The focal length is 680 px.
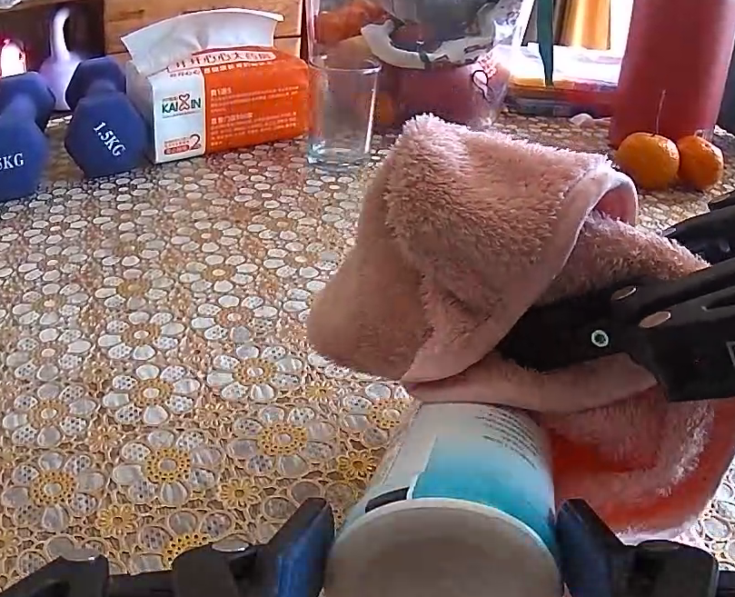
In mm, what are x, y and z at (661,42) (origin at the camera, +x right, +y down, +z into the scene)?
(249, -229, 524)

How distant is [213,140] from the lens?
51.0cm

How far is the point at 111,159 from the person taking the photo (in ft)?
1.552

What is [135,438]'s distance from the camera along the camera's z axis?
0.878 ft

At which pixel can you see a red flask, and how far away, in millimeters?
[671,26], 513 millimeters

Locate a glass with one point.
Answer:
(344, 108)

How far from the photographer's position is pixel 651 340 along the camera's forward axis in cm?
13.1

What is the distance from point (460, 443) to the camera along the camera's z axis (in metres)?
0.141

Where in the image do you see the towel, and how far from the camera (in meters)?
(481, 253), 0.160 meters

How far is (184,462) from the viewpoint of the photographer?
25.9 cm

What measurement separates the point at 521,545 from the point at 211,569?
5.3 cm

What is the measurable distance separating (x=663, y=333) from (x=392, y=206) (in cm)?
7.5

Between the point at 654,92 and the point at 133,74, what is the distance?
439mm

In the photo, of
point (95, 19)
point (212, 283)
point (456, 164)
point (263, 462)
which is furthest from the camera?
point (95, 19)

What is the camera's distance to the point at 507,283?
0.528 ft

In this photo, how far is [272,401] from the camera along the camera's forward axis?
291 millimetres

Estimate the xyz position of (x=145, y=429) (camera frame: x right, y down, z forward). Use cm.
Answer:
(-9.4, 5.3, 27.3)

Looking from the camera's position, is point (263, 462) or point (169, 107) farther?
point (169, 107)

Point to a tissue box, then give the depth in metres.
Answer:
[226, 99], 0.497 metres

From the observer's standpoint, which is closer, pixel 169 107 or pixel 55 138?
pixel 169 107

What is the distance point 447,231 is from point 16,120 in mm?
402
